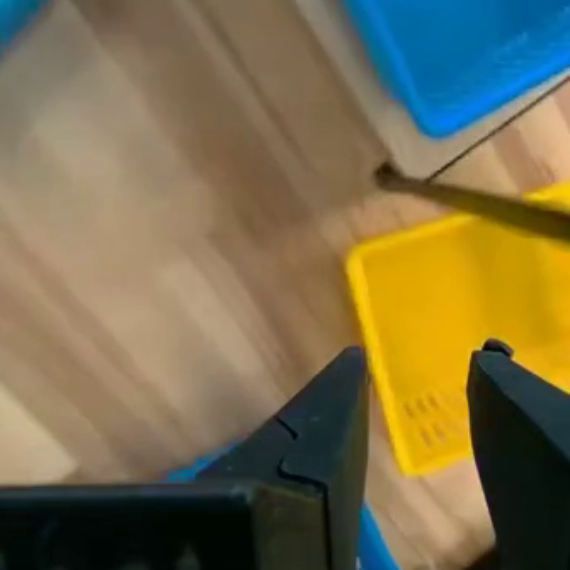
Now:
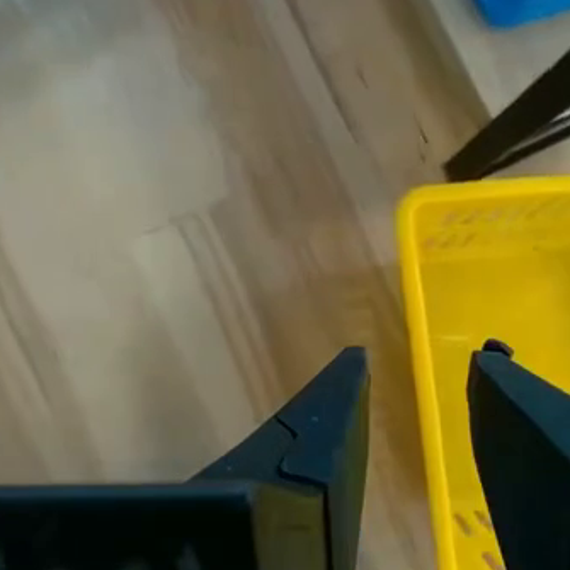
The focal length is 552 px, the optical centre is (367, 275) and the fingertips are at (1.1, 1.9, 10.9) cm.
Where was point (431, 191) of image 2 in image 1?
[372, 243]
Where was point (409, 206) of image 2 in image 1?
[357, 254]
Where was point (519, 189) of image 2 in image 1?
[434, 230]
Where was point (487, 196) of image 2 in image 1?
[412, 237]
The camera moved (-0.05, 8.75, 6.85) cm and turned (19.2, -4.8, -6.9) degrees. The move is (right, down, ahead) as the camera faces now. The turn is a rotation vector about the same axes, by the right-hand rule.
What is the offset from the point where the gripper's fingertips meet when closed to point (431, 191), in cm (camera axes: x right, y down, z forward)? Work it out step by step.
In image 1: (372, 243)
Lens distortion: small
With the camera's turn undone = (372, 243) rotated by (-19.2, 4.8, 6.9) degrees = (412, 436)
Parallax in y = 436 - 191 = 245 px
Pixels from centre = 436 - 275 = 161 px
Depth = (focal length * move down - pixels from centre * move ahead) / parallax = (552 * 8.75 - 161 * 6.85) / 245 = (4830 - 1102.85) / 245 = 3727.15 / 245 = 15.2 cm
Right of the camera = (x - centre x) * depth / focal length = (431 - 367) * 15.2 / 552 = 1.8 cm
Down from the camera = (y - centre y) * depth / focal length = (191 - 275) * 15.2 / 552 = -2.3 cm
Offset = (right, down, depth) - fingertips = (1.8, -2.3, 15.2) - (1.1, 1.9, 10.9) = (0.7, -4.2, 4.3) cm
Is that point where the fingertips would close? no
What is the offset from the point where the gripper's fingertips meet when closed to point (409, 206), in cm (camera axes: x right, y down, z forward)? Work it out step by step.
In image 1: (357, 254)
Lens distortion: small
With the camera's turn undone = (357, 254) rotated by (-19.2, 4.8, 6.9) degrees = (395, 446)
Parallax in y = 446 - 206 = 240 px
Pixels from centre = 446 - 275 = 171 px
Depth = (focal length * move down - pixels from centre * move ahead) / parallax = (552 * 8.75 - 171 * 6.85) / 240 = (4830 - 1171.35) / 240 = 3658.65 / 240 = 15.2 cm
Right of the camera = (x - centre x) * depth / focal length = (409 - 367) * 15.2 / 552 = 1.2 cm
Down from the camera = (y - centre y) * depth / focal length = (206 - 275) * 15.2 / 552 = -1.9 cm
Offset = (right, down, depth) - fingertips = (1.2, -1.9, 15.2) - (1.1, 1.9, 10.9) = (0.1, -3.8, 4.3) cm
Is that point where the fingertips would close? no
